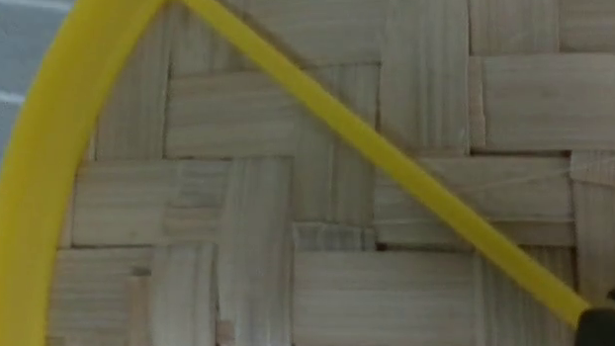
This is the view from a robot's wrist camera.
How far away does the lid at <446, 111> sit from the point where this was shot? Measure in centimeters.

Looks like 15 cm.

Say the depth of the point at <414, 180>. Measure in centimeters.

Depth: 14 cm.

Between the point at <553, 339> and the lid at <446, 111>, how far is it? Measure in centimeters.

The distance is about 4 cm.

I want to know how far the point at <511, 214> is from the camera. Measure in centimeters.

Maybe 14 cm.

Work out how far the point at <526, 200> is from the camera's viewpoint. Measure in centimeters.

14 cm or so.

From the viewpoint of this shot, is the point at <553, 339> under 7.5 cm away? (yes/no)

No

